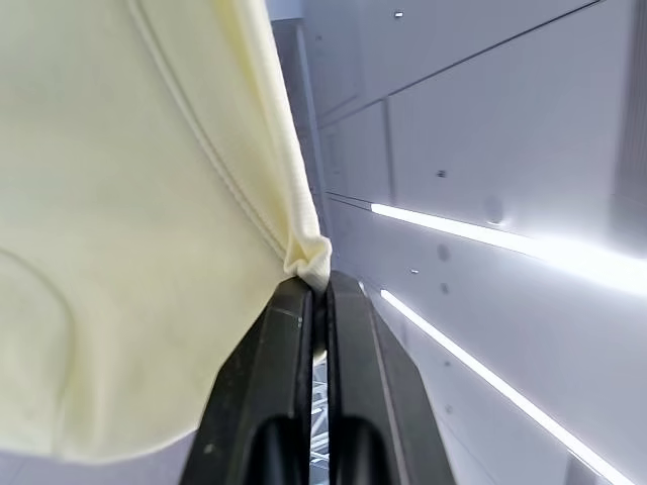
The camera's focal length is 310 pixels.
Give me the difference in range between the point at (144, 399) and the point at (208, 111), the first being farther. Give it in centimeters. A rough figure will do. Around 3 centimetres.
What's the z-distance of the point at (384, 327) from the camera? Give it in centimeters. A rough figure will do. Around 7 centimetres.
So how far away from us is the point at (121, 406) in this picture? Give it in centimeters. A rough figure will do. Around 12 centimetres.
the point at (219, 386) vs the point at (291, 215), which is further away The point at (291, 215).
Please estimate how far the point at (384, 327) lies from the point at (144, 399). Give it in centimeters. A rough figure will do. Around 10 centimetres.
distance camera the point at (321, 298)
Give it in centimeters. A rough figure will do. Around 8 centimetres.
